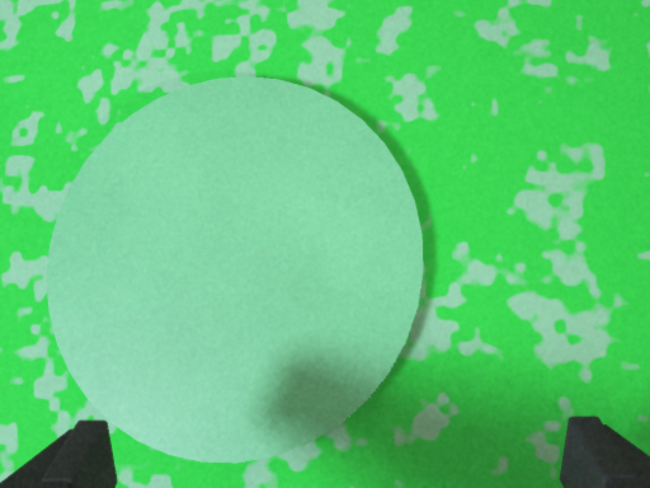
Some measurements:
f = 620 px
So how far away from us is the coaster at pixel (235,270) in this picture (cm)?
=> 16.0 cm
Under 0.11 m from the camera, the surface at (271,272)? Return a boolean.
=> false
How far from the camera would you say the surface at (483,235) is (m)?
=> 0.155 m
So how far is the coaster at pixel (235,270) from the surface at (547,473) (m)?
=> 0.089 m
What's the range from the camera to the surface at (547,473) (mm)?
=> 142 mm
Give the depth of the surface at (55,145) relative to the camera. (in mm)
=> 180 mm
